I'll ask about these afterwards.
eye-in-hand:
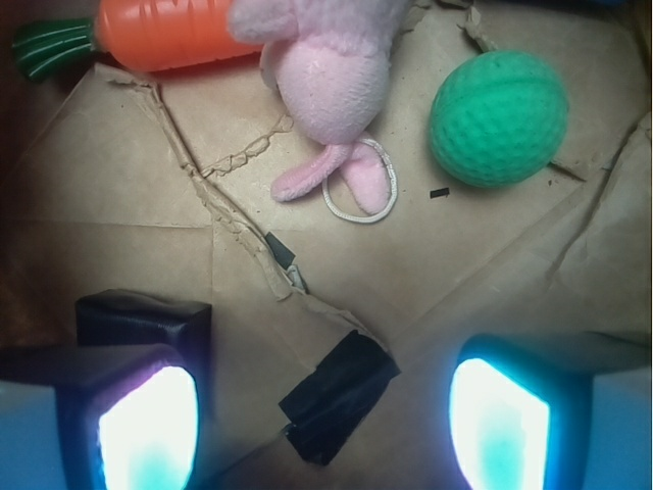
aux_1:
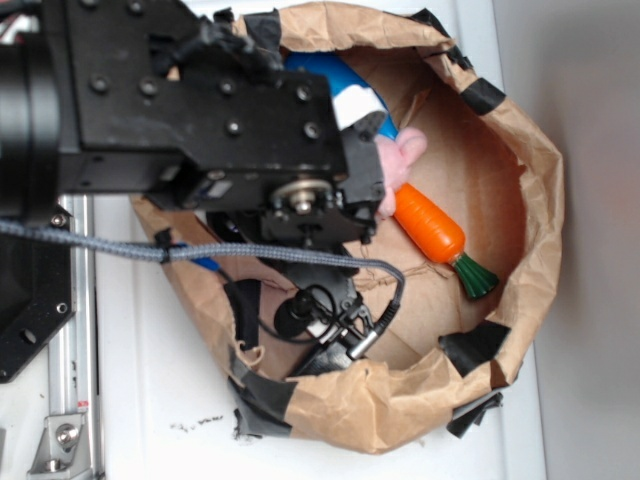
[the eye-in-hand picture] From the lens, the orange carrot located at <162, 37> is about 10.2 cm away.
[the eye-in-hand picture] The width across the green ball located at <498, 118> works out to 3.8 cm.
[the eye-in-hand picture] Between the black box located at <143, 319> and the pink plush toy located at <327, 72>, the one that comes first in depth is the pink plush toy.
